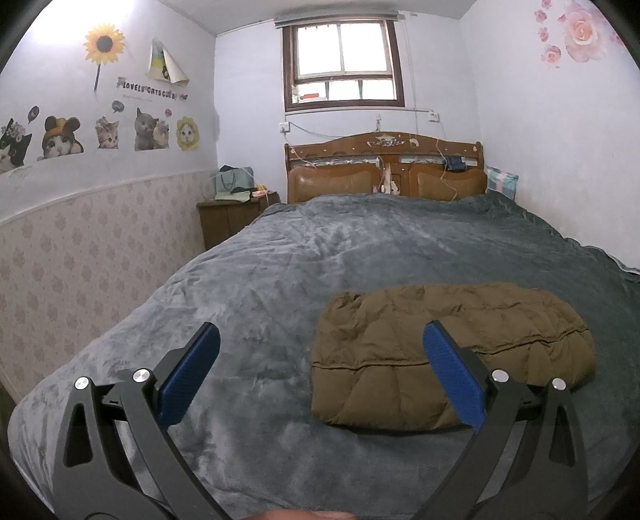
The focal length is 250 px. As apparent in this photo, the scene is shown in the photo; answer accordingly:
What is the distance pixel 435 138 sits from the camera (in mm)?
1724

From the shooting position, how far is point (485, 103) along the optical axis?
1431 millimetres

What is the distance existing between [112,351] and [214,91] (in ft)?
8.415

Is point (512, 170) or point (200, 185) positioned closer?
point (512, 170)

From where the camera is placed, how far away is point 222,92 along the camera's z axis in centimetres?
193.0

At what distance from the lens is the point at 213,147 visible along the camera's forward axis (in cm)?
204.0

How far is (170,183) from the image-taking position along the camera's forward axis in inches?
62.65

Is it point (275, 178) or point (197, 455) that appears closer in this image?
point (197, 455)

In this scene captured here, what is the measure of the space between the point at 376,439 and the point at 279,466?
4.04 inches

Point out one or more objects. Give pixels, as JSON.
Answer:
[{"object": "big bed", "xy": [360, 256]}]

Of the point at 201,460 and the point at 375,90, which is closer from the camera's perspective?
the point at 201,460

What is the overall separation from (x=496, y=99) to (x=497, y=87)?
10.9 cm

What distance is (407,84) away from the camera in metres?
1.640

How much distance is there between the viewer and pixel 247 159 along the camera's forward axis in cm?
209.5

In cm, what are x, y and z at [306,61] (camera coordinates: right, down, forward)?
(-11.9, -185.0, 178.3)

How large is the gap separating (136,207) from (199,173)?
74.0 cm

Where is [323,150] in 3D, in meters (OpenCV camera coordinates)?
(0.036, -0.905, 1.921)

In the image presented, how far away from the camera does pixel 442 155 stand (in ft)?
5.687
